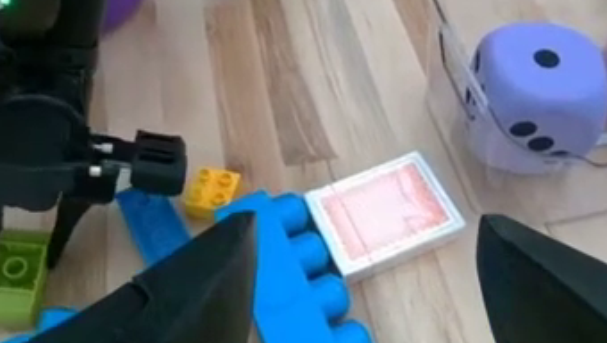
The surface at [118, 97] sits 0.479 m from the camera.
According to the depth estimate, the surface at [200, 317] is 0.073 m from the camera.
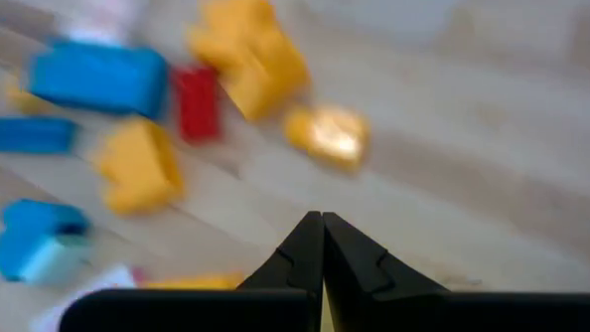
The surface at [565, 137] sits 0.221 m from the camera.
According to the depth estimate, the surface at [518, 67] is 0.238 m from the camera.
